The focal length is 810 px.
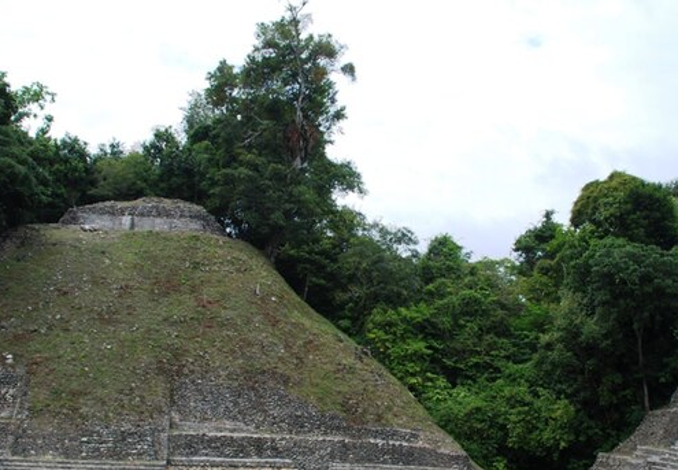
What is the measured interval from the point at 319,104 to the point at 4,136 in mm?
13126

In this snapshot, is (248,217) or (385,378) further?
(248,217)

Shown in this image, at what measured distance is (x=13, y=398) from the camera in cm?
2089

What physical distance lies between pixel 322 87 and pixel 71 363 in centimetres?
1707

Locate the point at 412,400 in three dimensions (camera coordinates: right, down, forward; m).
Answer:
(2.20, 4.92, 23.59)

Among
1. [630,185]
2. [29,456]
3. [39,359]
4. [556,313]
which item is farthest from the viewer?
[630,185]

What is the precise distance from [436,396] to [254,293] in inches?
276

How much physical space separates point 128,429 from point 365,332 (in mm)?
12333

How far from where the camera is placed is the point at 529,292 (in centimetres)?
3514

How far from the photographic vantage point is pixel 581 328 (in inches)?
903

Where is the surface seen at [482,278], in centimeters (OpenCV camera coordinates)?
(619, 188, 3431)

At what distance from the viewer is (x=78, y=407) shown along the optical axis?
20275 millimetres

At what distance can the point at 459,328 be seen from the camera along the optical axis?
29.8m

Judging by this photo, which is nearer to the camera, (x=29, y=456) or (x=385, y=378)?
(x=29, y=456)

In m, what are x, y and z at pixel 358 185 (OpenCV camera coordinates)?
(0.85, -2.12, 35.18)

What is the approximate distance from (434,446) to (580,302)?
6.37 meters

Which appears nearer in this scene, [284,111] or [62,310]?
[62,310]

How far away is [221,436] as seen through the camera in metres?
19.9

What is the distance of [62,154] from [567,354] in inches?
957

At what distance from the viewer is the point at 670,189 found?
4692cm

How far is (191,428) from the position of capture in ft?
68.0

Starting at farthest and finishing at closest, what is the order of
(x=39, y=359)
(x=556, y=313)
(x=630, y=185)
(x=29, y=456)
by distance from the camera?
(x=630, y=185), (x=556, y=313), (x=39, y=359), (x=29, y=456)

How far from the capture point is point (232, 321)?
83.3 feet
